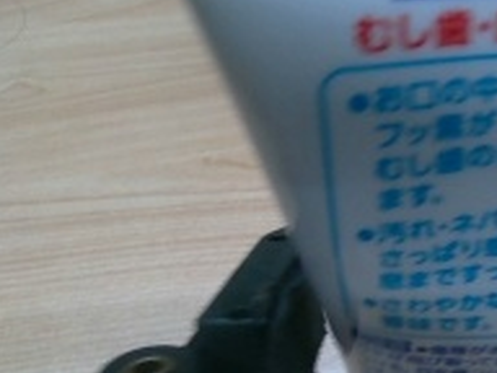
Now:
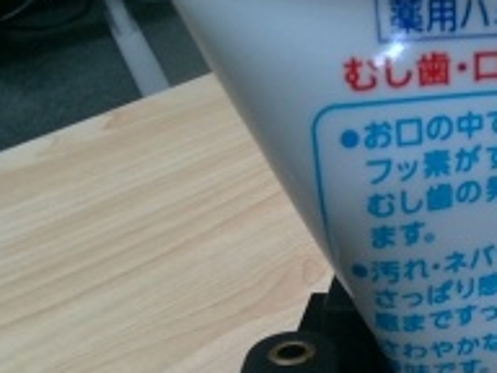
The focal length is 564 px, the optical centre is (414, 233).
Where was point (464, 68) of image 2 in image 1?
moved
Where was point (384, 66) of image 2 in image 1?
moved
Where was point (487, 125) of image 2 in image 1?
moved
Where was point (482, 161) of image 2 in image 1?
moved
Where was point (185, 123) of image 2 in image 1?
out of view
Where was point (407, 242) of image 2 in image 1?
moved
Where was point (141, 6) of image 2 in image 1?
out of view
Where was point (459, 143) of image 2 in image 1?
moved
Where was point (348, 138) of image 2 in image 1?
moved
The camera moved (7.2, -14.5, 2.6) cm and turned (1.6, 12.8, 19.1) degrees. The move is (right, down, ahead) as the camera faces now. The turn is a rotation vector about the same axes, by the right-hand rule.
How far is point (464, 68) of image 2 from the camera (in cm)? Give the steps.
In image 1: it moved, so can't triangulate
Depth ≈ 4.5 cm
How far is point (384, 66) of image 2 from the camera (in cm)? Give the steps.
In image 1: it moved, so can't triangulate
Depth ≈ 4.5 cm
